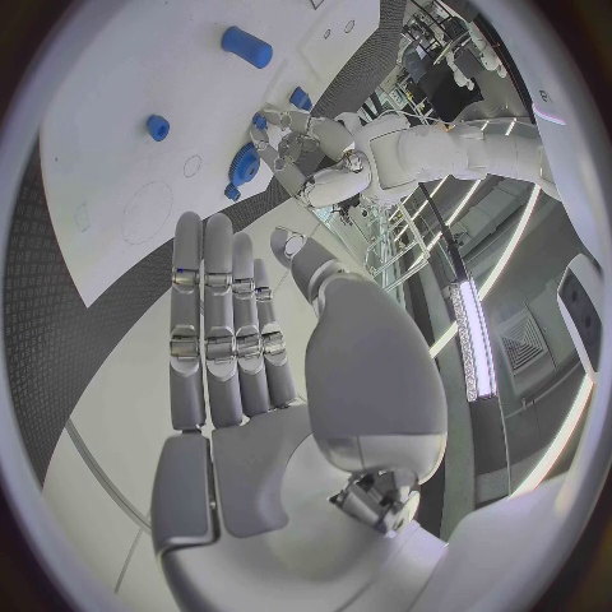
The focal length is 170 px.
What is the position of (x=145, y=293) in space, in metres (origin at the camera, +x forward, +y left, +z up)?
(0.210, 0.248, 0.014)

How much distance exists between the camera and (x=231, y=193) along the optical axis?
9.35 inches

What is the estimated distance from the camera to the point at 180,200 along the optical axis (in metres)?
0.166

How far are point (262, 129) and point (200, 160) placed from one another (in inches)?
3.48

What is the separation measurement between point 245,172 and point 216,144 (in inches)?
2.82

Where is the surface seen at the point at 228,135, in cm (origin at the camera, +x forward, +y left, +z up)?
(15.9, 8.6, 16.4)

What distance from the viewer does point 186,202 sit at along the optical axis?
17.8cm

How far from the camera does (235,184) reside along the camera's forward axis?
0.744 ft

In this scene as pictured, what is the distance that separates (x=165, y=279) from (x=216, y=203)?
0.139 meters

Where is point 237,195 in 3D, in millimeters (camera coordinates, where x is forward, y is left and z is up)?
(249, 102, 143)

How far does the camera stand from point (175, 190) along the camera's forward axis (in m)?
0.148

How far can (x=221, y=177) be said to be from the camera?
209 mm

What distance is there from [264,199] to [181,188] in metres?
0.330

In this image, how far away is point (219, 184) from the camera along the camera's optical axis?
217 millimetres

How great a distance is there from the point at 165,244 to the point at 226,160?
0.126 metres

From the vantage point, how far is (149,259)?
177mm

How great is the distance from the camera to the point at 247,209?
398 mm
